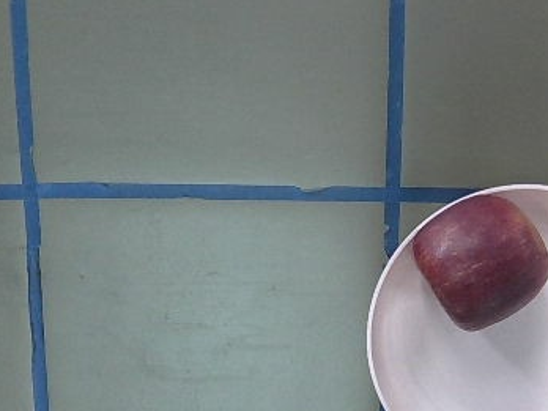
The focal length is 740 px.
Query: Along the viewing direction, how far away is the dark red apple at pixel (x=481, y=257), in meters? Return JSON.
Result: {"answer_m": 0.408}
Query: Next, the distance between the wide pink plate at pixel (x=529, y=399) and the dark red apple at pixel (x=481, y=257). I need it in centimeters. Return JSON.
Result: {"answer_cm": 13.8}
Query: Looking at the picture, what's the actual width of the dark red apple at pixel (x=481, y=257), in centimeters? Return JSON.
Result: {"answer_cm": 6.6}
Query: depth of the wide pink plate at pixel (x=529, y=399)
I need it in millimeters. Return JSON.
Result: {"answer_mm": 497}
